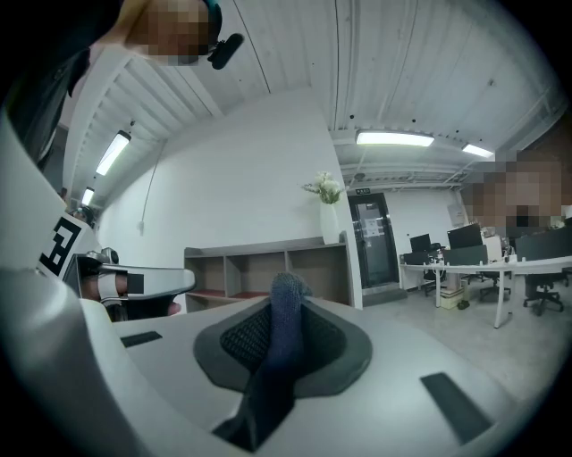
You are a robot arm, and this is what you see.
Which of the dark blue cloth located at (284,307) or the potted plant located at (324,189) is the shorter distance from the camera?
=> the dark blue cloth
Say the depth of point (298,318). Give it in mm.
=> roughly 89 millimetres
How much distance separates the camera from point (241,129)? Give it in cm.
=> roughly 96.6 centimetres
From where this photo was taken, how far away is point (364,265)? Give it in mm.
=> roughly 2914 millimetres
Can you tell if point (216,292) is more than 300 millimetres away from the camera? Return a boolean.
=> true
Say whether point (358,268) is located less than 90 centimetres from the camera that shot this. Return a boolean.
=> true
